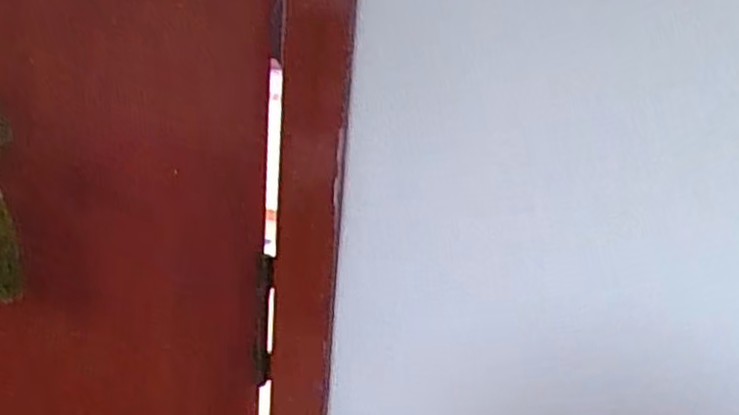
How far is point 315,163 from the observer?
60.7 centimetres

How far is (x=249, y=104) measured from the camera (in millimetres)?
622

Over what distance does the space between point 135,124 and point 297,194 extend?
6.87 inches

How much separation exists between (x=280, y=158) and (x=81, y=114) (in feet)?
0.683

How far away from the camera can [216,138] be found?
0.661 meters

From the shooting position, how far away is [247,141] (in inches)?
25.42

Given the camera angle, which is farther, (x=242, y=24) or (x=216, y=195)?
(x=216, y=195)

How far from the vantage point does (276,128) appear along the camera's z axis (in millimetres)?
613

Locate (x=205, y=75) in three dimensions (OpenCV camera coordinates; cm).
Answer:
(-13.7, -11.1, 63.3)

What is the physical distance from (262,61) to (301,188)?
11.1 cm

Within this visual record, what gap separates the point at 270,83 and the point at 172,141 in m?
0.146

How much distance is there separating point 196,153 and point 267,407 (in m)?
0.255

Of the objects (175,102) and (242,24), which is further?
(175,102)

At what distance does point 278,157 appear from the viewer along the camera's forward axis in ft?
2.072

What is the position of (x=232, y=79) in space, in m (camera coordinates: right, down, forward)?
(-0.112, -0.104, 0.615)

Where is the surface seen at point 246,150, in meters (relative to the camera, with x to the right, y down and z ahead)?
(-0.105, -0.049, 0.647)

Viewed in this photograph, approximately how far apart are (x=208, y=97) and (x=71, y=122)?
156mm

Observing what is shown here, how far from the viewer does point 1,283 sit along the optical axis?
1.755ft

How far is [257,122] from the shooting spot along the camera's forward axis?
24.80 inches

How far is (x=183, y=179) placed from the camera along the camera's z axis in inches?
27.72
